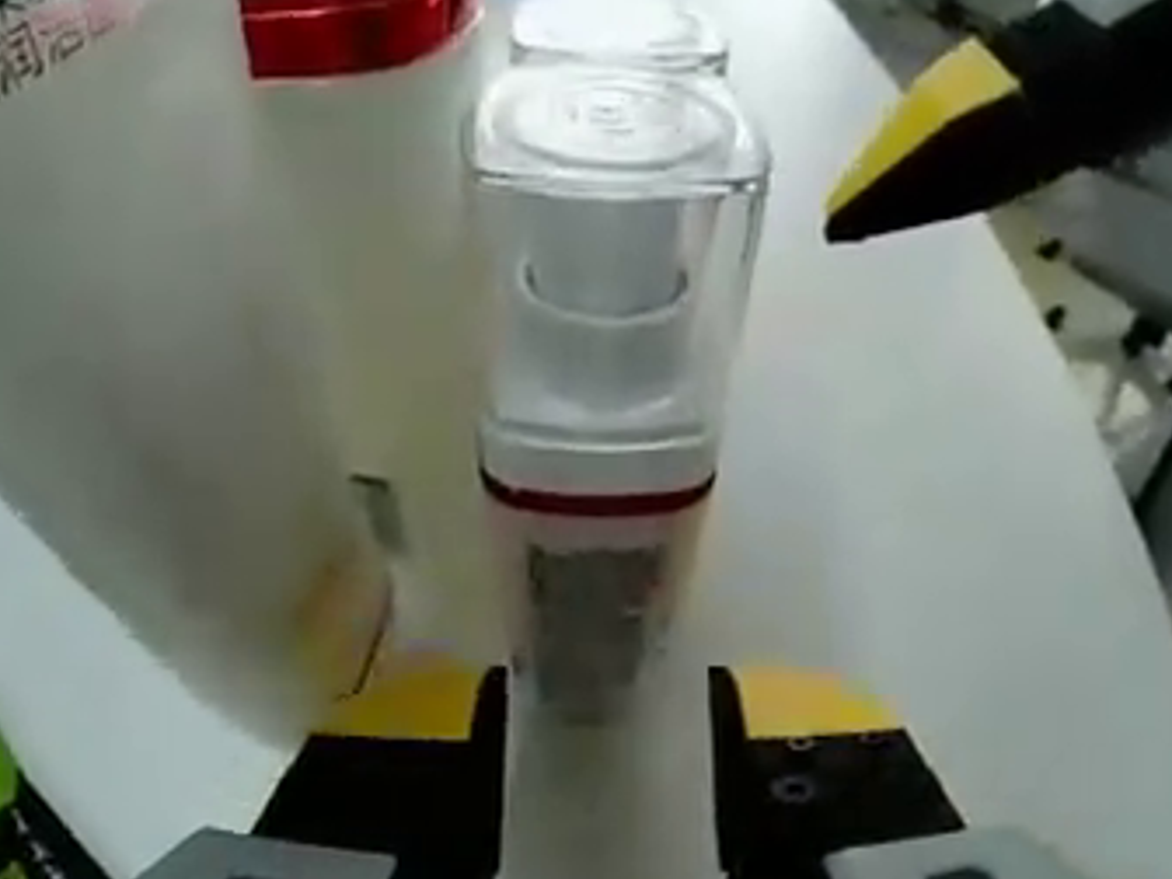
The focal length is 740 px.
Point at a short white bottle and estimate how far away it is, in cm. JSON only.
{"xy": [619, 176], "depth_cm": 6.3}
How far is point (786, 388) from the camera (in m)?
0.22
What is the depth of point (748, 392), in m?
0.21
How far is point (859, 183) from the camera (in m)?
0.13
